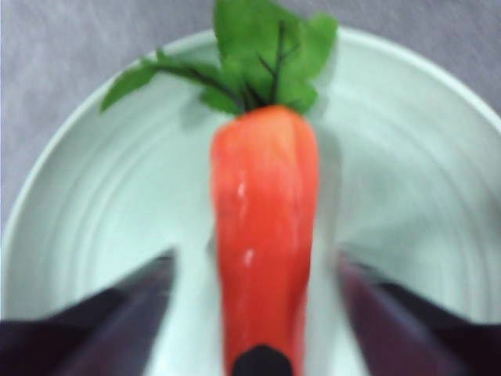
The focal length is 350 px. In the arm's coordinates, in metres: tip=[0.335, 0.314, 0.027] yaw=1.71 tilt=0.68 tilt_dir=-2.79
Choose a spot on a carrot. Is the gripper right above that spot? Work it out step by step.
Carrot: pixel (263, 153)
Going straight down, the gripper lands at: (256, 255)
Gap right in the image: about 0.007 m
Gap up in the image: about 0.028 m
Image right, in the arm's axes = (cos(yaw), sin(yaw)) = (cos(1.71), sin(1.71)) = (-0.139, 0.990)
Image up, in the arm's axes = (-sin(yaw), cos(yaw)) = (-0.990, -0.139)
Move = gap right * image right + gap up * image up = 0.007 * (-0.139, 0.990) + 0.028 * (-0.990, -0.139) = (-0.029, 0.003) m
Goal = tip + move = (0.335, 0.314) + (-0.029, 0.003) = (0.306, 0.317) m
Length of the move = sqrt((-0.029)^2 + 0.003^2) = 0.029 m
Lined up (within 0.02 m)? 0.029 >= 0.02, so no
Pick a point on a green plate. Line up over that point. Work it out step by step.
Green plate: pixel (115, 191)
Going straight down, the gripper lands at: (256, 255)
Gap right in the image: about -0.068 m
Gap up in the image: about 0.031 m
Image right, in the arm's axes = (cos(yaw), sin(yaw)) = (cos(1.71), sin(1.71)) = (-0.139, 0.990)
Image up, in the arm's axes = (-sin(yaw), cos(yaw)) = (-0.990, -0.139)
Move = gap right * image right + gap up * image up = -0.068 * (-0.139, 0.990) + 0.031 * (-0.990, -0.139) = (-0.021, -0.072) m
Goal = tip + move = (0.335, 0.314) + (-0.021, -0.072) = (0.314, 0.242) m
Length of the move = sqrt((-0.021)^2 + (-0.072)^2) = 0.075 m
Lined up before the move (within 0.02 m)? 0.075 >= 0.02, so no
